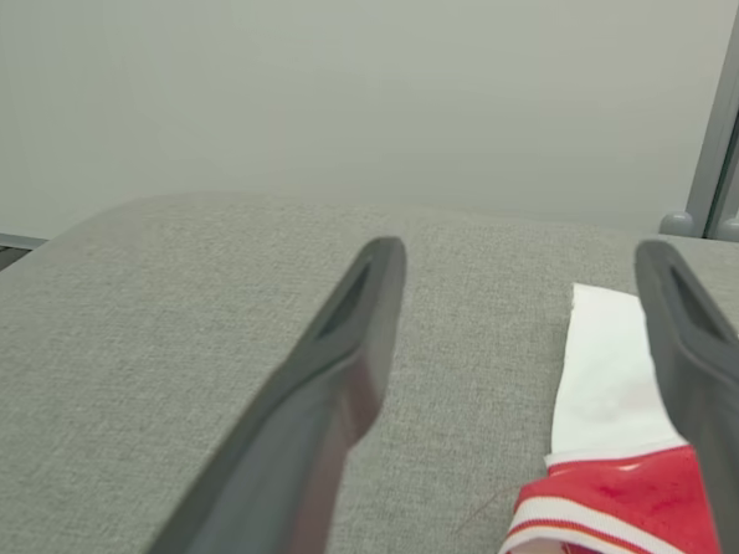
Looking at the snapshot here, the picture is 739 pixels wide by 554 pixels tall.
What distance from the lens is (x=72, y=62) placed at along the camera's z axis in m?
0.84

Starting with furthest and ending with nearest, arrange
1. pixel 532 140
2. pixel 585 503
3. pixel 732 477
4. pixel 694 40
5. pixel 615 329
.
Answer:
1. pixel 532 140
2. pixel 694 40
3. pixel 615 329
4. pixel 585 503
5. pixel 732 477

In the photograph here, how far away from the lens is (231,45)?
760 millimetres

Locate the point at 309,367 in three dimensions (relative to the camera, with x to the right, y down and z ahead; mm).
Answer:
(-7, 11, 83)

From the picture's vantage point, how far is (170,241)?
0.43 m

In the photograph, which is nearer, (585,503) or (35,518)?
(585,503)

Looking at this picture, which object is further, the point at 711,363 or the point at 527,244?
the point at 527,244

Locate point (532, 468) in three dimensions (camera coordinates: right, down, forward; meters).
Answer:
(0.064, 0.077, 0.243)

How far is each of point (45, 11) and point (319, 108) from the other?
34.8cm

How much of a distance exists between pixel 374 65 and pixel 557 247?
41.0cm

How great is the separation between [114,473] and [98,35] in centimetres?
69.5

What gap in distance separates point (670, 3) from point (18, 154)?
880 millimetres

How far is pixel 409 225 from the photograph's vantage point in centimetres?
43.0

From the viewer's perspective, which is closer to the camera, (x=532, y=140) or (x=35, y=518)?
(x=35, y=518)

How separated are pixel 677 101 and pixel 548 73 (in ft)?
0.50

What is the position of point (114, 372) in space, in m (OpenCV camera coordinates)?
(-0.111, 0.042, 0.318)

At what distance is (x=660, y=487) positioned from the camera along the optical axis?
204 millimetres

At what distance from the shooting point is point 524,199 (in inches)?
29.20

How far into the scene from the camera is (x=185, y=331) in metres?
0.34

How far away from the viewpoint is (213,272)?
0.39 m

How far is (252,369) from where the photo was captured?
1.012 feet

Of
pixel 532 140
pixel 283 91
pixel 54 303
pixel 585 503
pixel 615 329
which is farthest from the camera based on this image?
pixel 283 91

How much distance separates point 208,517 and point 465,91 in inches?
26.70
